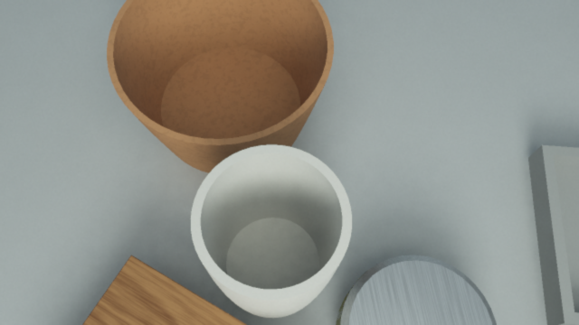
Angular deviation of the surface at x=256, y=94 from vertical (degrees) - 90°
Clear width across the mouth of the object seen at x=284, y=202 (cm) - 6 centimetres
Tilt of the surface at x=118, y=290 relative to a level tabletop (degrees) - 0°
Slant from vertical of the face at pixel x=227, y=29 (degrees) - 10°
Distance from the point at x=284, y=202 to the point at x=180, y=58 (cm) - 14 centimetres
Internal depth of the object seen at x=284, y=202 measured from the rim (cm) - 9 centimetres
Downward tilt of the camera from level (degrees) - 67°
